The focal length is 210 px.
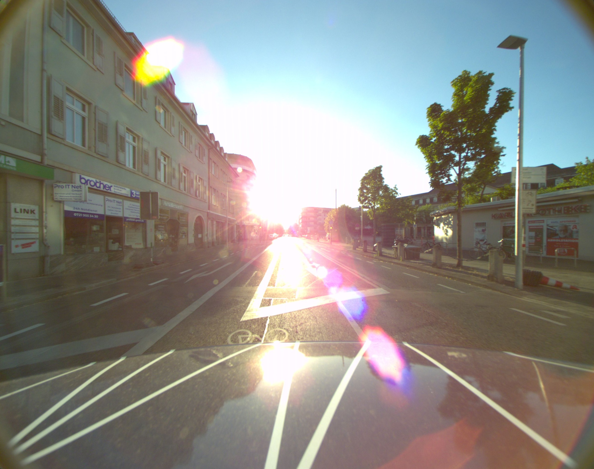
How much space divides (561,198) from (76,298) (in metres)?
22.7

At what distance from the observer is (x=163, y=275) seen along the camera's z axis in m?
8.84

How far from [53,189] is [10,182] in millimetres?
1053

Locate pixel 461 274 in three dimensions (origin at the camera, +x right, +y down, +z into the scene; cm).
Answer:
(643, 148, 821)

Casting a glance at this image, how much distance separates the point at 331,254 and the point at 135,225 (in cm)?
1316

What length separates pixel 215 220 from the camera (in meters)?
24.2

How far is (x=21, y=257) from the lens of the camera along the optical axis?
6.57 metres

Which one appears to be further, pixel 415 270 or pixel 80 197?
pixel 415 270

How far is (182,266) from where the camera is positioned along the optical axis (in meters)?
11.1

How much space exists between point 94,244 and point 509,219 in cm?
2763

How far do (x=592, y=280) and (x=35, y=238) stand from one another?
1844cm

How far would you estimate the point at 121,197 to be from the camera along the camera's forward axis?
10.5 meters

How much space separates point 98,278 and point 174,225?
9.97 meters

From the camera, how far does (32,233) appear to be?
22.4 feet

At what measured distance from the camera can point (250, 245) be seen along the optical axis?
96.8 ft

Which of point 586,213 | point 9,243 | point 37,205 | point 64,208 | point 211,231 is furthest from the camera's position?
point 211,231

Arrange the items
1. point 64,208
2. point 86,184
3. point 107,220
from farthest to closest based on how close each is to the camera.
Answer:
point 107,220 → point 86,184 → point 64,208

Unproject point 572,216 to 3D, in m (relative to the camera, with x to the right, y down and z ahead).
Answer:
(15.92, -1.15, 12.11)

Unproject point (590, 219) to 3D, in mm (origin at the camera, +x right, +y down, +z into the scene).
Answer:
(15771, -939, 11258)

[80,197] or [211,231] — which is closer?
[80,197]

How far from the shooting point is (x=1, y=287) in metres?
4.53

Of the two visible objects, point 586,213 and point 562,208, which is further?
point 562,208

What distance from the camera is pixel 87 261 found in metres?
8.72
